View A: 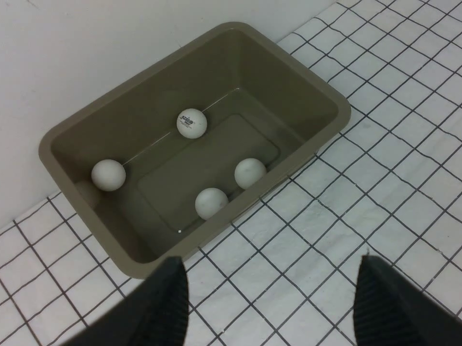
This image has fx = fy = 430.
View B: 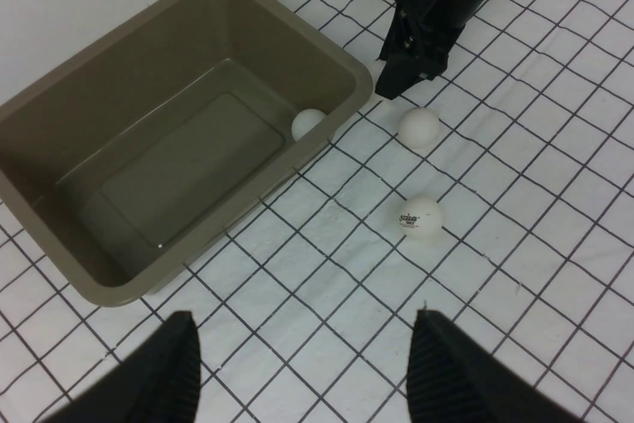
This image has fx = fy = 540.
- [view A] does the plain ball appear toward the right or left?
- Left.
